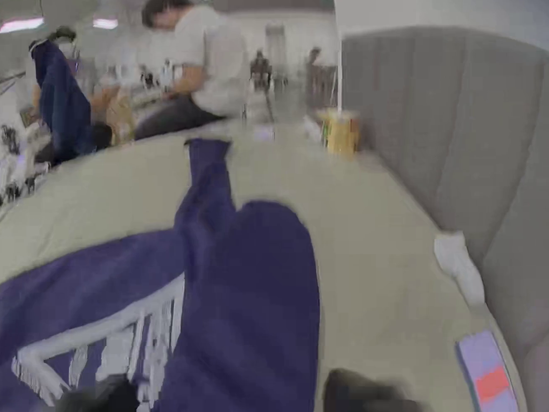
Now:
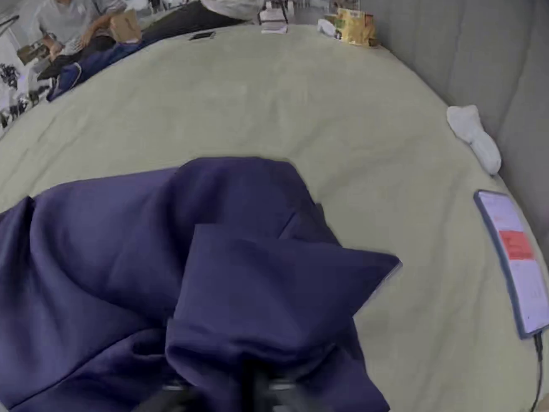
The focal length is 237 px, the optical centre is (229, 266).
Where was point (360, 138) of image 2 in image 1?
[352, 317]
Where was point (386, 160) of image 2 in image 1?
[374, 341]
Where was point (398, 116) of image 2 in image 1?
[388, 269]
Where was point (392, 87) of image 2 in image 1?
[381, 221]
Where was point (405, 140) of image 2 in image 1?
[393, 304]
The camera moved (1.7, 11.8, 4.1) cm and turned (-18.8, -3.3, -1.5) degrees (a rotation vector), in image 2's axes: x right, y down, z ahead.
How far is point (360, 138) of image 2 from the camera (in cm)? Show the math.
In image 1: (352, 317)
Lens distortion: too large to triangulate
Depth: about 20.5 cm
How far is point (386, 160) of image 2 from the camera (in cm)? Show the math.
In image 1: (374, 341)
Lens distortion: too large to triangulate
Depth: about 18.8 cm
